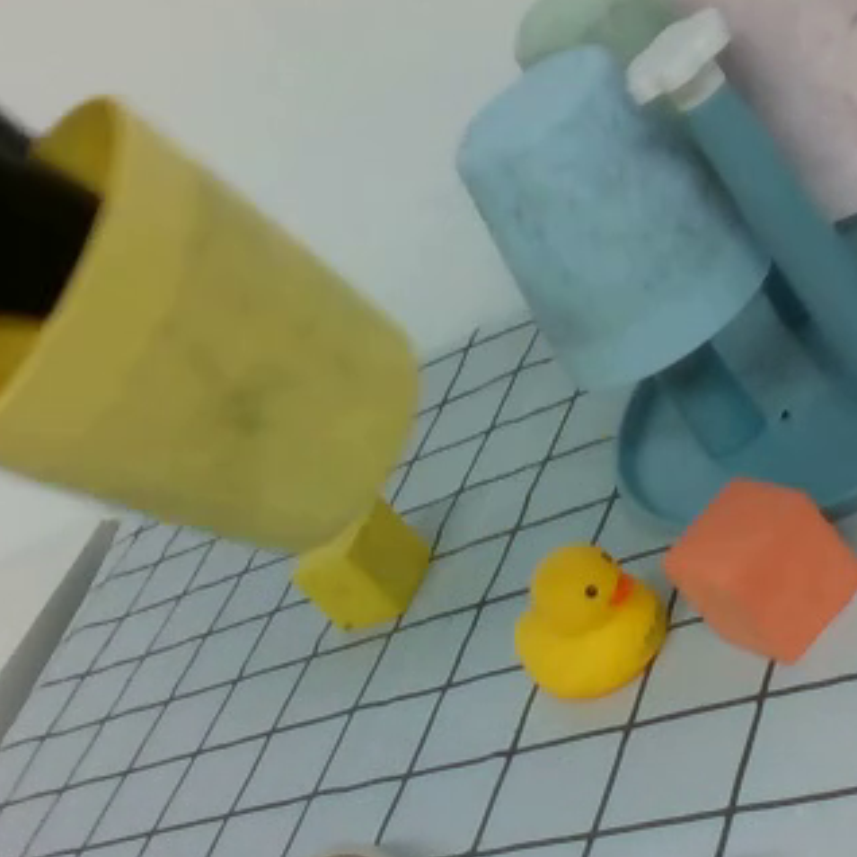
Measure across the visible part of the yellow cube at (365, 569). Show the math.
Real size ≈ 4.7 cm
Endpoints: (324, 612), (407, 528)
Apparent size = √((407 - 324)² + (612 - 528)²) = 118 px
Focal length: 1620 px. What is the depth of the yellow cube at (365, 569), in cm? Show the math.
Depth = focal length × real size / apparent size = 1620 × 4.7 / 118 = 64.5 cm
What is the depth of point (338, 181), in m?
0.79
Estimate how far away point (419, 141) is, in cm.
75.9
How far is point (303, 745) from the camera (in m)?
0.62
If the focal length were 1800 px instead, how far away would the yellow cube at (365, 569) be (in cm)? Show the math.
Depth = focal length × real size / apparent size = 1800 × 4.7 / 118 = 71.7 cm
